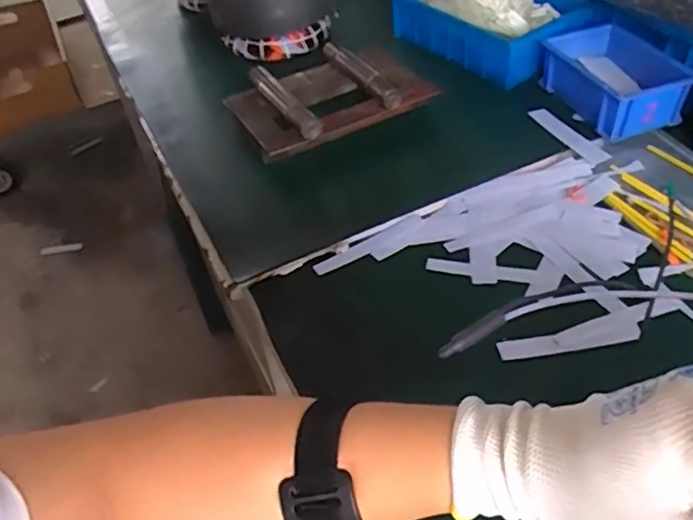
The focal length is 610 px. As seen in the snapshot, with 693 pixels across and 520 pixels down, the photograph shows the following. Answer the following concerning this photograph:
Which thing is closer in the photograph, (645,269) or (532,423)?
(532,423)

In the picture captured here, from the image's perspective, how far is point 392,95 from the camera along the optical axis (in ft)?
2.059

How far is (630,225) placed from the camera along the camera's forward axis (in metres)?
0.532

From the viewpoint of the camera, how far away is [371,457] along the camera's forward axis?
268mm

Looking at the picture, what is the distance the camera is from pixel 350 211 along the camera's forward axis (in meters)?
0.548

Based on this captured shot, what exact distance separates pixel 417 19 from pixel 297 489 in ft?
2.099

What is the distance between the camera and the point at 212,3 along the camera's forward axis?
31.04 inches

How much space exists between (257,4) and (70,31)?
5.914ft

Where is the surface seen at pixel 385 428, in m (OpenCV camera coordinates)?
(0.018, 0.076, 0.275)

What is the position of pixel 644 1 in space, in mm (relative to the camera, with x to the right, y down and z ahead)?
(302, -262, 602)

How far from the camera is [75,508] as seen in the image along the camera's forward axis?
0.287 meters

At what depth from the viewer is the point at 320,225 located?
1.778ft

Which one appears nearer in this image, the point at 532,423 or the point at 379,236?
the point at 532,423

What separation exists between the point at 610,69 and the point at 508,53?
12.5cm

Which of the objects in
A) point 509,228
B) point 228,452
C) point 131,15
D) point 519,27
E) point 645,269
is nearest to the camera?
point 228,452

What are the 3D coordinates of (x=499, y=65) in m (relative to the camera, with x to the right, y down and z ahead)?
(0.176, -0.224, 0.692)

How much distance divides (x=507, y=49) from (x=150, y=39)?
510mm

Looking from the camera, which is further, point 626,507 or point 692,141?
point 692,141

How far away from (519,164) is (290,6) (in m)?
0.388

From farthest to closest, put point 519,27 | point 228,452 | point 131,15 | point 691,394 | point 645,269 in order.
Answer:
point 131,15 > point 519,27 > point 645,269 > point 228,452 > point 691,394

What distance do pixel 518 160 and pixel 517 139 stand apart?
35 mm

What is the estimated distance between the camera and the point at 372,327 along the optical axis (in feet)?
1.685

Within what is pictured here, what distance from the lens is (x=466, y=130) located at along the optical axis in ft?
2.054
